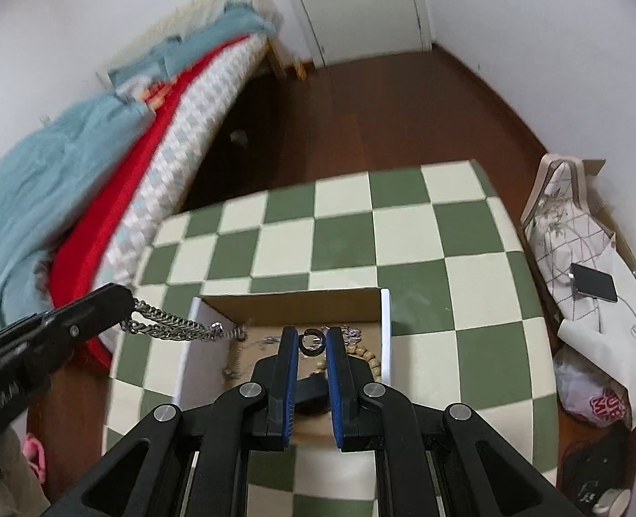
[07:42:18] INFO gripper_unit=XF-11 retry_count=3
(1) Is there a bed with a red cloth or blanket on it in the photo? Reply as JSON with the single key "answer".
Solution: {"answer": "yes"}
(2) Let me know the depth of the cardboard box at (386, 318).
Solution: Approx. 20 centimeters.
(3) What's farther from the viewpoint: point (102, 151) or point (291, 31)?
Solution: Point (291, 31).
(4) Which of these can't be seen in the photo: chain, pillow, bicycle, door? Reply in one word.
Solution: Bicycle
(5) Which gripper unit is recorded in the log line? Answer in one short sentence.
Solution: The gripper unit is XF-11.
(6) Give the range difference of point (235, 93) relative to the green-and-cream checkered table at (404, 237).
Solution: Approx. 63 centimeters.
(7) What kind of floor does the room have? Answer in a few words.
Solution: Dark reddish-brown floor
